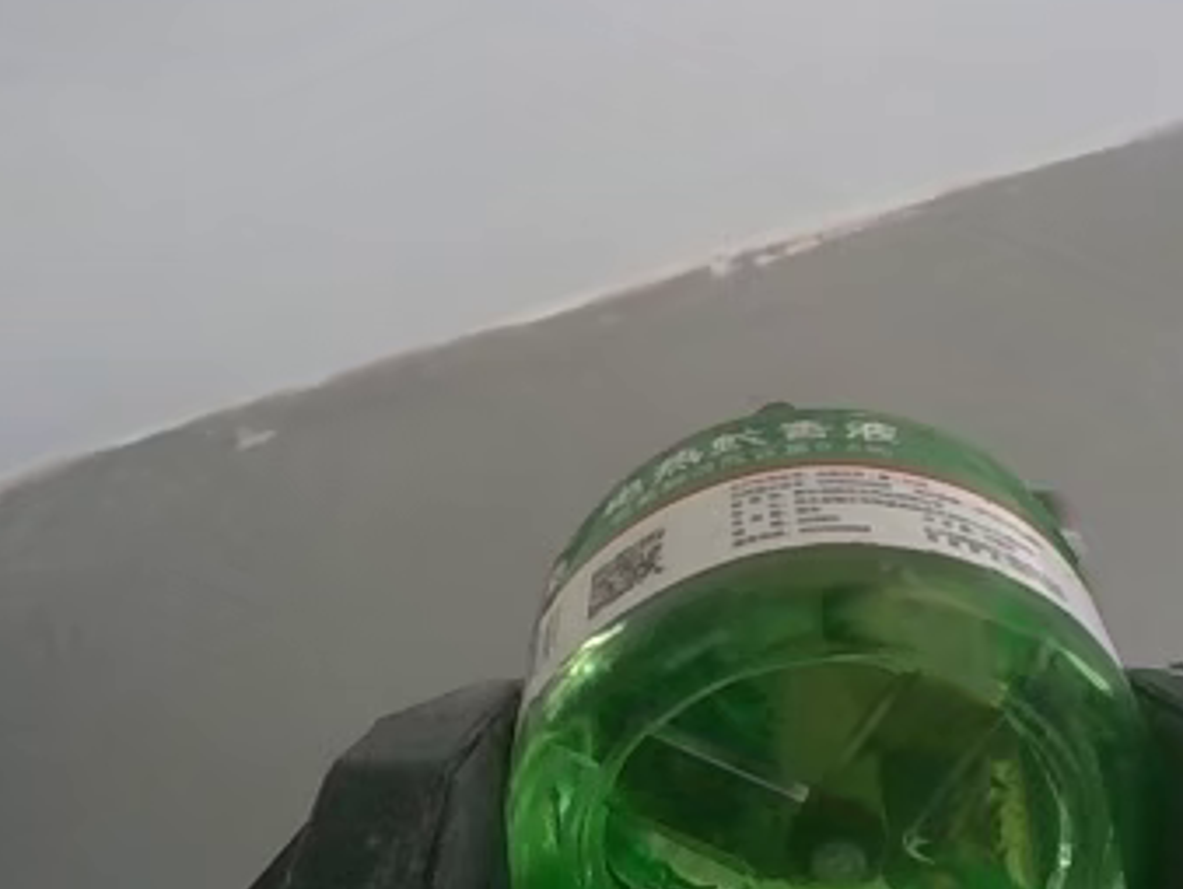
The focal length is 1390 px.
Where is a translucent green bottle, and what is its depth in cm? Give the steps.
Location: (831, 778)
Opposite edges: (526, 695), (1144, 798)
Size in the image = √((1144 - 526)² + (798 - 695)²) = 627 px
Physical size ≈ 4.1 cm
Depth = focal length × physical size / size in the image = 1390 × 4.1 / 627 = 9.1 cm
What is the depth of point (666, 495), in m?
0.099
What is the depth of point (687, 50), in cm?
42.2
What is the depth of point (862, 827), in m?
0.095
